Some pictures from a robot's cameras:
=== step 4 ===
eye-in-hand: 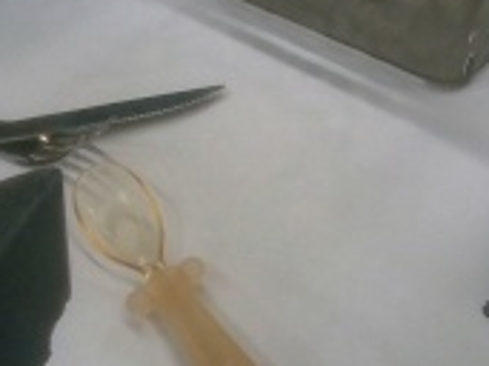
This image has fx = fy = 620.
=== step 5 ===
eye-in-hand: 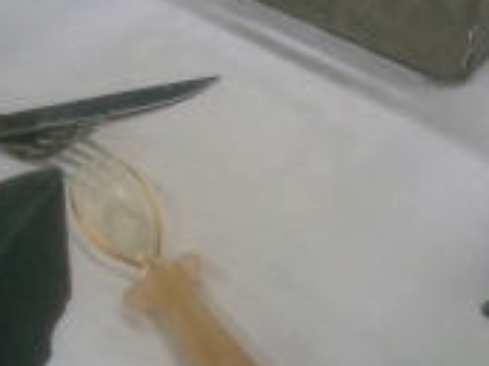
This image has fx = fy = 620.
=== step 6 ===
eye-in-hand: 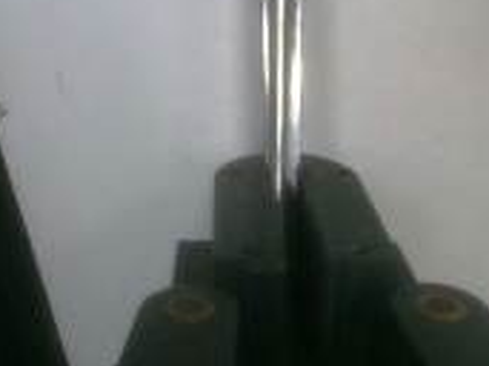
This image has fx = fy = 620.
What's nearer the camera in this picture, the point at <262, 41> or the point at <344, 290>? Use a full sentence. In this photo, of the point at <262, 41> and the point at <344, 290>, the one closer to the camera is the point at <344, 290>.
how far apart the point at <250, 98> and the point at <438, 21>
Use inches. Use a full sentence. The straight-line distance between the point at <250, 98> and the point at <438, 21> is 1.5in.
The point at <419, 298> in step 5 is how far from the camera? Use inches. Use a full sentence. Along the camera's viewing axis, the point at <419, 298> in step 5 is 7.6in out.
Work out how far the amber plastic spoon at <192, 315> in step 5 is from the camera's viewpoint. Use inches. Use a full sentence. The amber plastic spoon at <192, 315> in step 5 is at a depth of 7.5in.
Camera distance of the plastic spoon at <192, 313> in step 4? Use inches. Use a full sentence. The range from the camera to the plastic spoon at <192, 313> in step 4 is 7.6in.
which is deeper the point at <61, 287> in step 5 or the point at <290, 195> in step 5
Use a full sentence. Of the point at <61, 287> in step 5 and the point at <290, 195> in step 5, the camera is farther from the point at <290, 195> in step 5.
